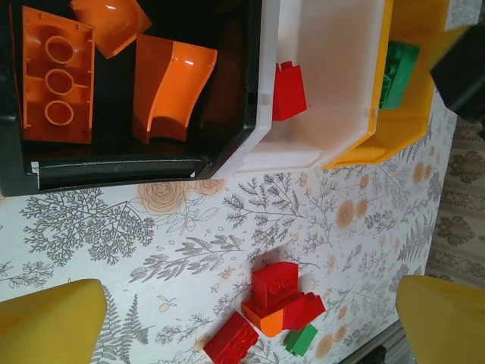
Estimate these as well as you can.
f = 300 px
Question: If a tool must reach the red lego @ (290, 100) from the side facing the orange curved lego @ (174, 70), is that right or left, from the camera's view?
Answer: left

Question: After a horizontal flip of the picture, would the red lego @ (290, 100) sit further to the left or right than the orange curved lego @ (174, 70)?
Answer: left

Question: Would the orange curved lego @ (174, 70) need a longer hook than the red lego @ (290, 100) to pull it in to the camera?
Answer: no

